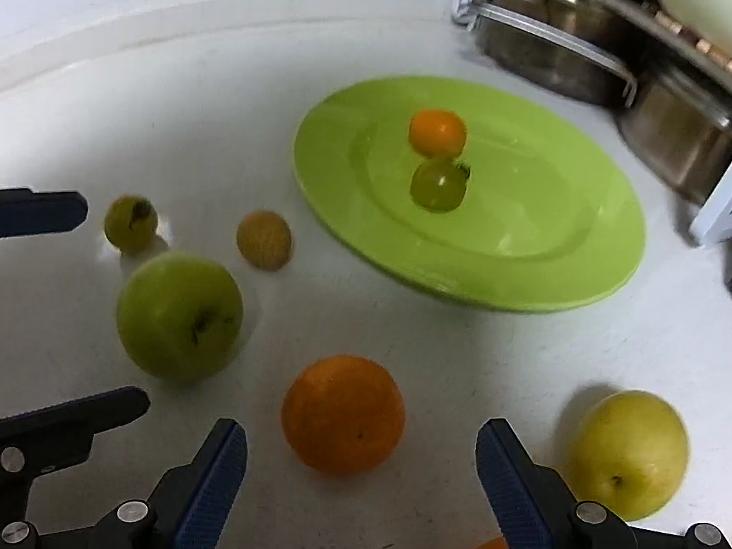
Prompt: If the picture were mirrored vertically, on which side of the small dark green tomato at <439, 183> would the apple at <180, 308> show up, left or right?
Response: left

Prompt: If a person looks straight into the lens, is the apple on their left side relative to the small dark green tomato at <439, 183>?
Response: no

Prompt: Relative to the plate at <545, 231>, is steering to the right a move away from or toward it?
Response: toward

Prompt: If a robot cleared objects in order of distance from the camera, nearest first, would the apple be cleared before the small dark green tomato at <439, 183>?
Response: yes

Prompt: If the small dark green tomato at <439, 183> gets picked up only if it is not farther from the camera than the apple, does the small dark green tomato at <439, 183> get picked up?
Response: no

